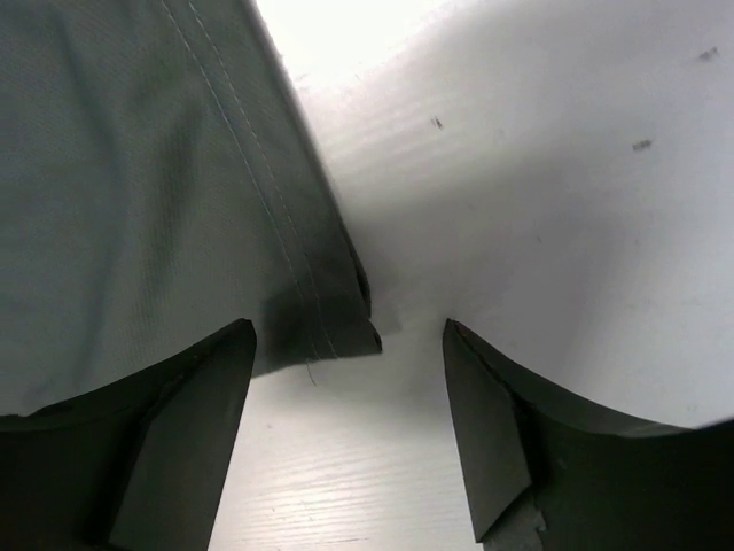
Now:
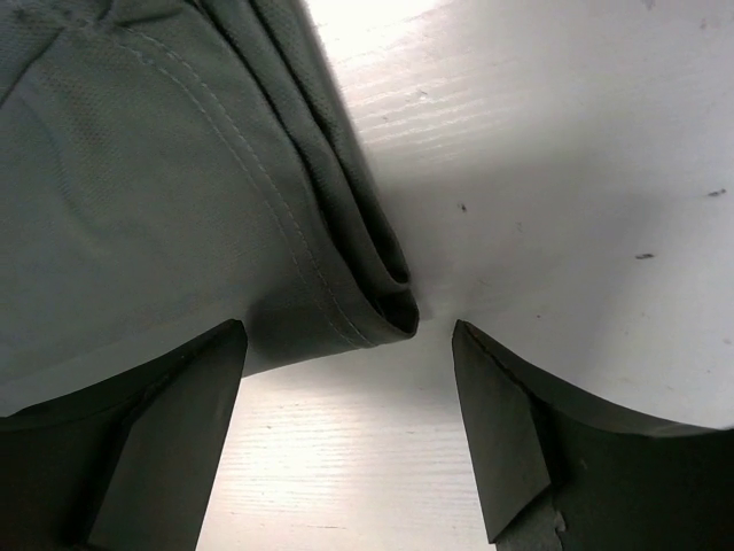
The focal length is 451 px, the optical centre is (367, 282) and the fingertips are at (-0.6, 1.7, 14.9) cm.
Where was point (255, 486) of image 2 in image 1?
[264, 501]
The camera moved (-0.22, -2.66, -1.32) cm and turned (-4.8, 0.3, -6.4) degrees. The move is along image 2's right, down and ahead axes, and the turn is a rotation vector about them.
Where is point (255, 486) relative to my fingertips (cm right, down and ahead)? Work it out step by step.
Same point in image 1: (264, 501)
Lens distortion: small
With the camera's turn undone = (264, 501) rotated by (4.8, -0.3, 6.4) degrees = (244, 444)
Shift in y = 444 - 486 = -42 px
Pixels from centre = 444 - 282 = 162 px
Depth = (focal length × move down - pixels from centre × move ahead) / shift = (451 × (-2.66) - 162 × (-1.32)) / (-42) = (-1199.66 - (-213.84)) / (-42) = -985.82 / (-42) = 23.5 cm
Right of the camera = (x - centre x) × depth / focal length = (255 - 367) × 23.5 / 451 = -5.8 cm
Down from the camera = (y - centre y) × depth / focal length = (486 - 282) × 23.5 / 451 = 10.6 cm
From the fingertips = (right, down, depth) - fingertips = (-5.8, 10.6, 23.5) - (-0.6, 1.7, 14.9) = (-5.2, 8.9, 8.6) cm
Between the fingers? no
